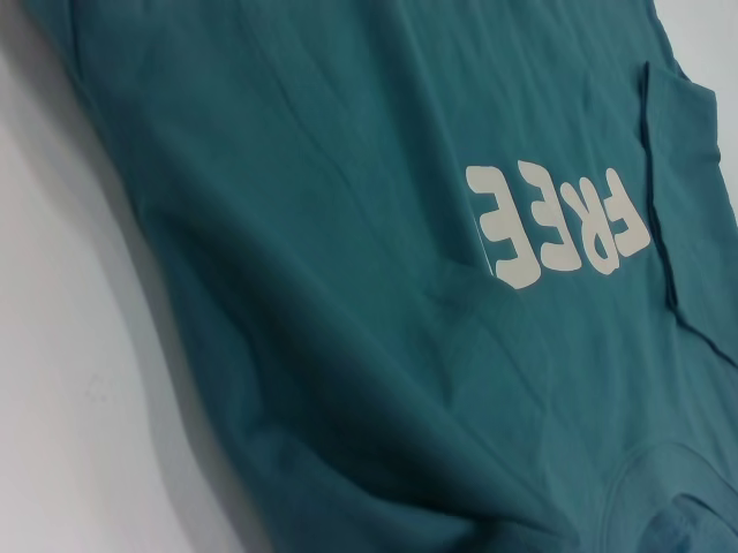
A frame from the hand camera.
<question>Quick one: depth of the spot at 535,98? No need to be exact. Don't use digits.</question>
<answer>fourteen inches</answer>
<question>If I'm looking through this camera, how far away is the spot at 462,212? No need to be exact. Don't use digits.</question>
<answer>ten inches</answer>
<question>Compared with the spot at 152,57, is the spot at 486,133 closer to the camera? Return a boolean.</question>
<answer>false</answer>
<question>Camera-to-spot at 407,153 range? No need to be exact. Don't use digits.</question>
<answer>ten inches</answer>
